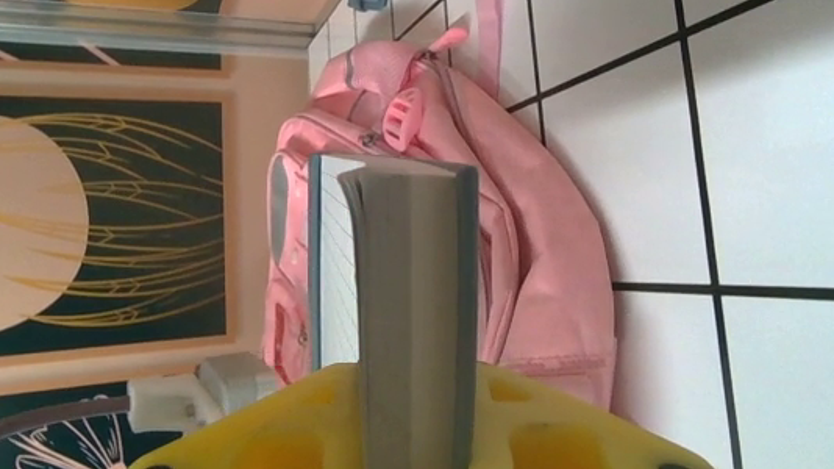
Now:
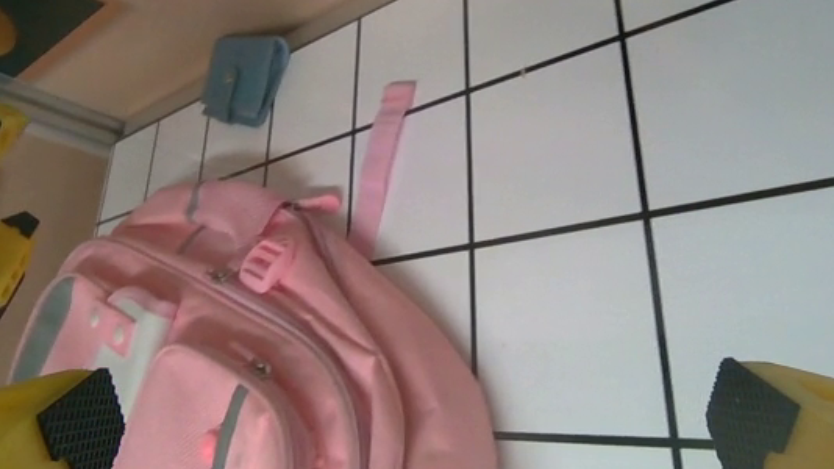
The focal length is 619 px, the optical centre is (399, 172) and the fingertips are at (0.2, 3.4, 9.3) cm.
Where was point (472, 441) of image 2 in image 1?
[577, 286]
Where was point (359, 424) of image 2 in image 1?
[483, 267]
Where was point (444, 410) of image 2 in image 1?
[550, 255]
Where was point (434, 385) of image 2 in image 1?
[545, 232]
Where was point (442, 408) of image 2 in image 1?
[549, 254]
